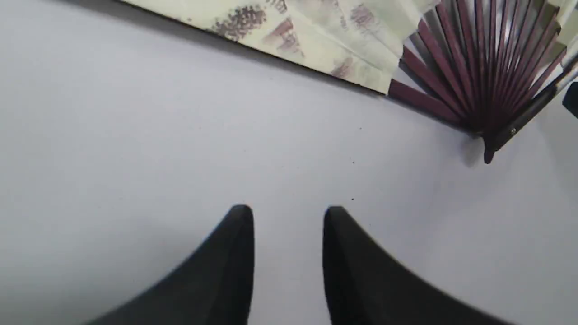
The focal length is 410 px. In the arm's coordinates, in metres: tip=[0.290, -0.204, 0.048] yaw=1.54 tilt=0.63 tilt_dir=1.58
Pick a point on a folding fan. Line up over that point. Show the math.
Folding fan: at (480, 66)
Going straight down, the gripper lands at: (192, 167)
Error right in the picture ≈ 0.210 m
Error up in the picture ≈ 0.025 m
Picture right, in the arm's axes = (cos(yaw), sin(yaw)) = (cos(1.54), sin(1.54)) = (0.031, 1.000)
Picture up, in the arm's axes = (-sin(yaw), cos(yaw)) = (-1.000, 0.031)
Move = error right * picture right + error up * picture up = 0.210 * (0.031, 1.000) + 0.025 * (-1.000, 0.031) = (-0.018, 0.211) m
New position = tip + move = (0.290, -0.204) + (-0.018, 0.211) = (0.272, 0.007) m
Length of the move = sqrt((-0.018)^2 + 0.211^2) = 0.212 m
Lined up before the move (within 0.02 m)? 0.212 >= 0.02, so no
